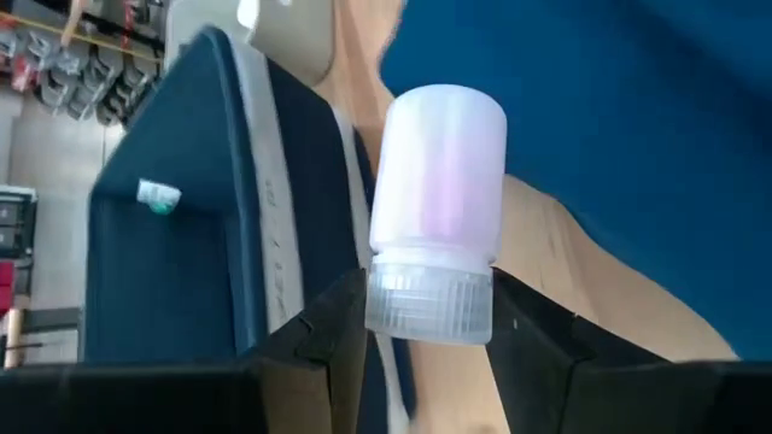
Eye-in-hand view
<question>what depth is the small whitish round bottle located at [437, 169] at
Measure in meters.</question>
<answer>Somewhere near 0.091 m.</answer>
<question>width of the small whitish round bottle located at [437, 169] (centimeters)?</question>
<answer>Approximately 3.2 cm.</answer>
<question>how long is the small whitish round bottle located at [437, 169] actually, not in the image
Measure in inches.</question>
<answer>I make the small whitish round bottle located at [437, 169] about 2.4 in.</answer>
